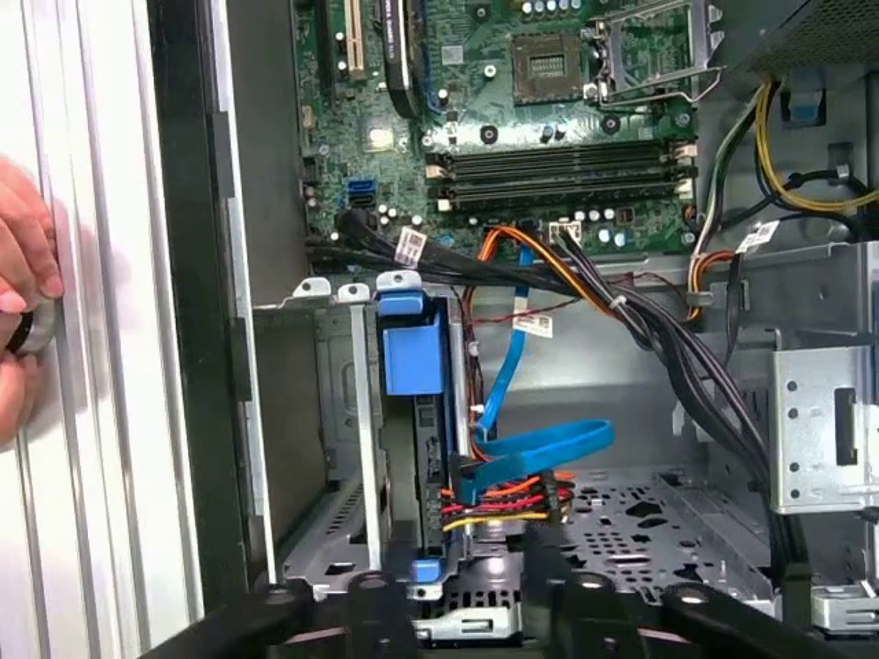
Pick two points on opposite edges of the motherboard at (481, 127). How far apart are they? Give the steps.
True span ≈ 24.6 cm
Edges: (300, 127), (695, 127)
Span in the image = 695 - 300 = 395 px
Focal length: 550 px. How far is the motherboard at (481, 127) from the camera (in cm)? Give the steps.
Distance from the camera = focal length × true span / span in the image = 550 × 24.6 / 395 = 34.3 cm
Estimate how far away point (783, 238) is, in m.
0.25
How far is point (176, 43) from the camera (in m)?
0.19
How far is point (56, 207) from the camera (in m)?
0.38
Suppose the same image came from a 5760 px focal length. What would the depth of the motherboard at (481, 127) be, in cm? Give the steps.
Distance from the camera = focal length × true span / span in the image = 5760 × 24.6 / 395 = 358.7 cm
